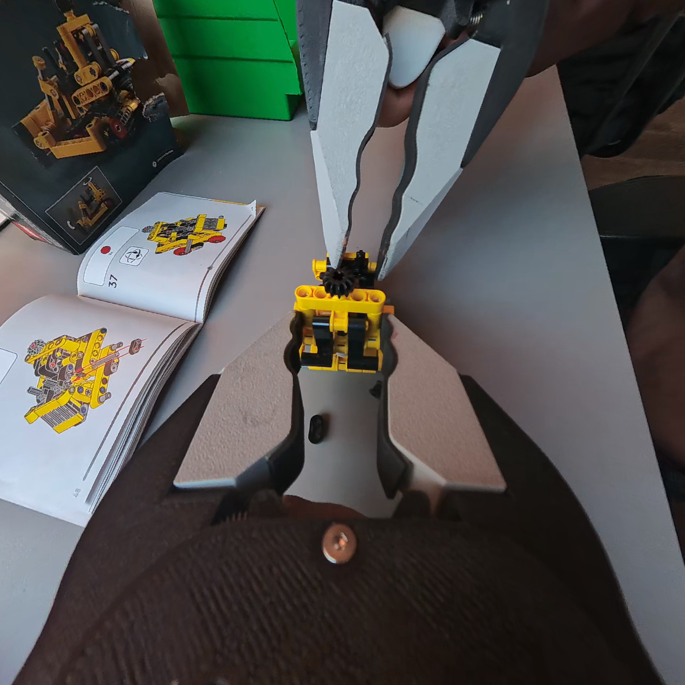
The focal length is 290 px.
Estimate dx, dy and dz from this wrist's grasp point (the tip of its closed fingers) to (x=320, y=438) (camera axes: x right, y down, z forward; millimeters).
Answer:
(-12, 67, 4)

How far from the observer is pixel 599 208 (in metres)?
0.300

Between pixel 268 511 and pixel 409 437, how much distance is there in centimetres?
3.6

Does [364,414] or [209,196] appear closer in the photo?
[364,414]

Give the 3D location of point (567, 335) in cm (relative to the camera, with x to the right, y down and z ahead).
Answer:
(14.2, -0.4, 18.2)

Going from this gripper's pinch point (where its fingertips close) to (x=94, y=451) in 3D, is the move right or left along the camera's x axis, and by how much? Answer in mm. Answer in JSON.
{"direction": "left", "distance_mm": 128}

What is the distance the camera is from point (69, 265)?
0.224 metres

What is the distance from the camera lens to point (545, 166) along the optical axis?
0.255 metres

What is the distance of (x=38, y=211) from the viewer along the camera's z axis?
0.193 meters

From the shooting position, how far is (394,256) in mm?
151

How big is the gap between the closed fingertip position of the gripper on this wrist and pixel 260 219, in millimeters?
141

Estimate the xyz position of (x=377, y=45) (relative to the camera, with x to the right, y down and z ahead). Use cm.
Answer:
(1.4, -11.6, 11.2)

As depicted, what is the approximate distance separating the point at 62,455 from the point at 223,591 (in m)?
0.165

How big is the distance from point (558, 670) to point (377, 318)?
11.0 cm

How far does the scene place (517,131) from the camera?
0.280 m

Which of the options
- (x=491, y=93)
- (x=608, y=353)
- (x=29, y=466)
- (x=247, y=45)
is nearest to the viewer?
(x=491, y=93)

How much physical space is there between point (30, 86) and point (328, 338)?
233mm

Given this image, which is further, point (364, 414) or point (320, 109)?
point (364, 414)

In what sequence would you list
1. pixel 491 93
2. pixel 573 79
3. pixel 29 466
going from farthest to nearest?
1. pixel 573 79
2. pixel 29 466
3. pixel 491 93

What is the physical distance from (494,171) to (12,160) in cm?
34.5

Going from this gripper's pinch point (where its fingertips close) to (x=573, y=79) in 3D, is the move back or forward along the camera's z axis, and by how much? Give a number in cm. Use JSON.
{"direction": "forward", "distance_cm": 52.9}

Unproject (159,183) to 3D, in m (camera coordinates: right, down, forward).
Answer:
(-0.169, -0.146, 0.265)

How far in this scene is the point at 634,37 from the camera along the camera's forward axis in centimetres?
63.7

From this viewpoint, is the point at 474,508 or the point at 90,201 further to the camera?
the point at 90,201

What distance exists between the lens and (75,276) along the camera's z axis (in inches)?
8.61

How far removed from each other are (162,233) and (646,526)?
0.340 meters

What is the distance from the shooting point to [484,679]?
37 millimetres
